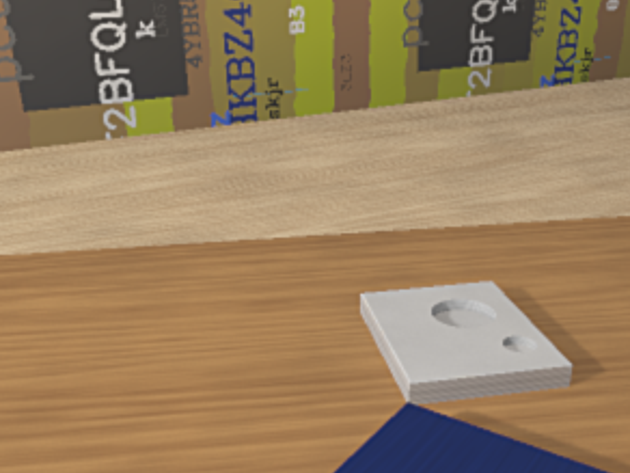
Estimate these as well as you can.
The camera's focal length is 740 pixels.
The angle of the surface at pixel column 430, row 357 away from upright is 90°.
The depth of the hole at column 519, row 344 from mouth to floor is 0.3 cm.
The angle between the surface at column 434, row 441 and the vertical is 90°.
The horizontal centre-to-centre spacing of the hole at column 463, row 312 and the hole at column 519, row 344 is 2.8 cm.
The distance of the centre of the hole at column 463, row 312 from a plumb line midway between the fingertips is 13.2 cm.
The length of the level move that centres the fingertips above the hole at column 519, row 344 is 11.7 cm.
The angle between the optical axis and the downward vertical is 69°.
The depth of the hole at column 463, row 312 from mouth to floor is 0.4 cm.
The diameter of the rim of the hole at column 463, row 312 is 2.3 cm.
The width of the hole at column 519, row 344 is 1.1 cm.
